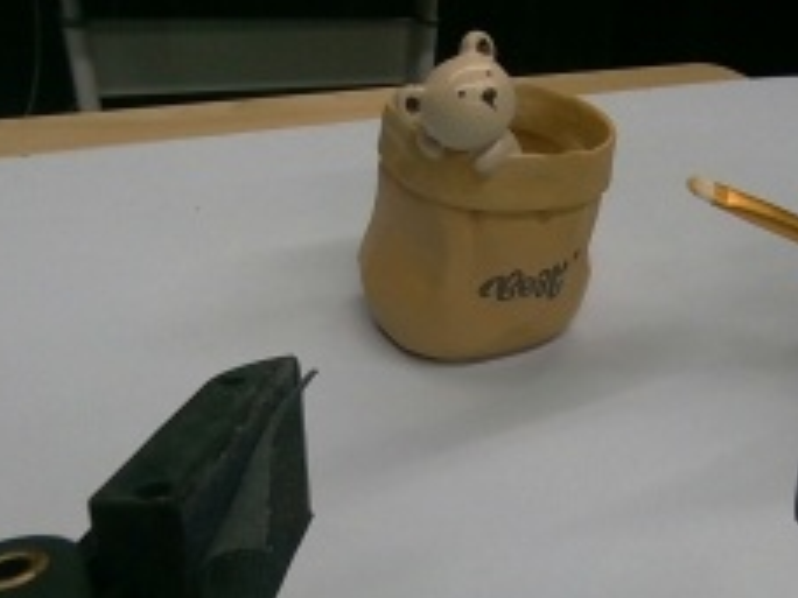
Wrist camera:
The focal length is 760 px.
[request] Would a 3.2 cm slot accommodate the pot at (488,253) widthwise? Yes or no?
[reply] no
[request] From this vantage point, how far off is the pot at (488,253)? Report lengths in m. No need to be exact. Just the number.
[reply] 0.24
